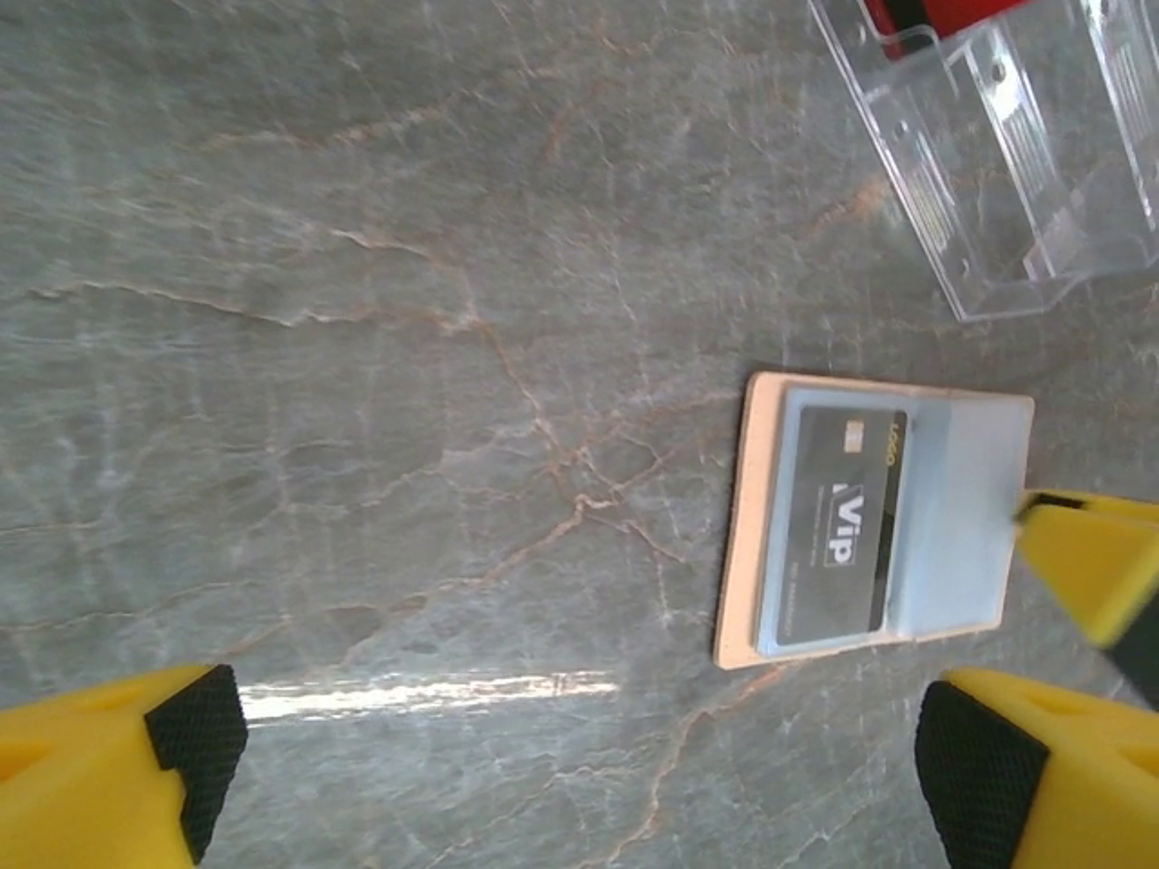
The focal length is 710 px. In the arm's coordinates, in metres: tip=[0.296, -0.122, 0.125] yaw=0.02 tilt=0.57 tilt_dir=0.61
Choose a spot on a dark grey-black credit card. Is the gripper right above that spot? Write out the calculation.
Dark grey-black credit card: at (852, 448)
Going straight down, the gripper lands at: (385, 513)
Error right in the image ≈ 0.164 m
Error up in the image ≈ 0.006 m
Image right, in the arm's axes = (cos(yaw), sin(yaw)) = (cos(0.02), sin(0.02)) = (1.000, 0.020)
Image up, in the arm's axes = (-sin(yaw), cos(yaw)) = (-0.020, 1.000)
Move = error right * image right + error up * image up = 0.164 * (1.000, 0.020) + 0.006 * (-0.020, 1.000) = (0.164, 0.009) m
Target = tip + move = (0.296, -0.122) + (0.164, 0.009) = (0.460, -0.113) m
Distance to move = sqrt(0.164^2 + 0.009^2) = 0.164 m
Lined up (within 0.02 m)? 0.164 >= 0.02, so no
